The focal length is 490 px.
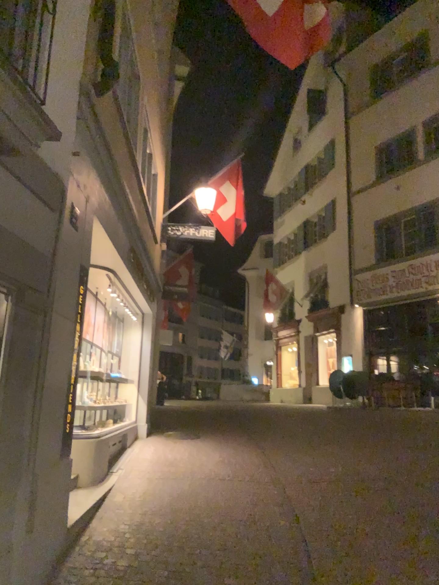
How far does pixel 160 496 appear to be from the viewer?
16.0 ft

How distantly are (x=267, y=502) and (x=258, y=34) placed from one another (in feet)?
13.8

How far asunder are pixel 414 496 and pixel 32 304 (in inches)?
165

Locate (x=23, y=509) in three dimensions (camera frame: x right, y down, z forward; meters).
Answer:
(-1.12, 1.27, 2.79)

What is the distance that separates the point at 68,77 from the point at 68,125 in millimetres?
305

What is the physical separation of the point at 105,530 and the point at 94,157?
10.1 ft

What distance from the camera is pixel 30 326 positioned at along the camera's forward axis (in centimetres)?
285

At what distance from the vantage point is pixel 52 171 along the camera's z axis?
3.05m

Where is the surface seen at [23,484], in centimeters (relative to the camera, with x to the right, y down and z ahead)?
(-111, 112, 277)

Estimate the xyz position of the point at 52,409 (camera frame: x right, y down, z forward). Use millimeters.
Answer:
(-1100, 814, 3238)

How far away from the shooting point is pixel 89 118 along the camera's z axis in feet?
12.9

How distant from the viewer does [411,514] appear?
447 centimetres

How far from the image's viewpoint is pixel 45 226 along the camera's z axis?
2998 mm

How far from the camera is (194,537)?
3910 mm

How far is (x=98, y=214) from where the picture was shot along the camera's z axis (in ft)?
15.2

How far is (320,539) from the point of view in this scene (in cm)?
400
